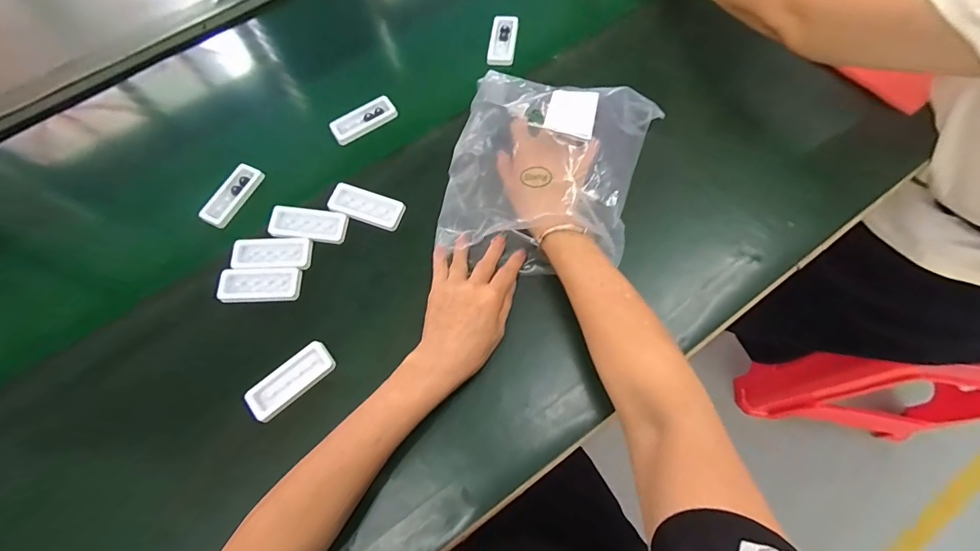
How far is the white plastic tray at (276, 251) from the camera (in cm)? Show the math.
Edge pixels: (232, 252), (311, 253)
Real size: about 9.1 cm
Size in the image = sqrt((311 - 232)^2 + (253 - 252)^2) = 79 px
Focal length: about 430 px
Distance = focal length * real size / size in the image = 430 * 9.1 / 79 = 49.5 cm
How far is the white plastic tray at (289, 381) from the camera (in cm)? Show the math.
Edge pixels: (250, 411), (328, 350)
Real size: about 10.0 cm
Size in the image = sqrt((328 - 250)^2 + (411 - 350)^2) = 99 px
Distance = focal length * real size / size in the image = 430 * 10.0 / 99 = 43.4 cm
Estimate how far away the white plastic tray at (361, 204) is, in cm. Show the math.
Edge pixels: (331, 194), (401, 218)
Real size: about 8.8 cm
Size in the image = sqrt((401 - 331)^2 + (218 - 194)^2) = 74 px
Distance = focal length * real size / size in the image = 430 * 8.8 / 74 = 51.1 cm
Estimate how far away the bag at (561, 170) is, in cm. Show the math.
Edge pixels: (568, 86), (528, 274)
Real size: about 21.3 cm
Size in the image = sqrt((568 - 528)^2 + (274 - 86)^2) = 192 px
Distance = focal length * real size / size in the image = 430 * 21.3 / 192 = 47.7 cm
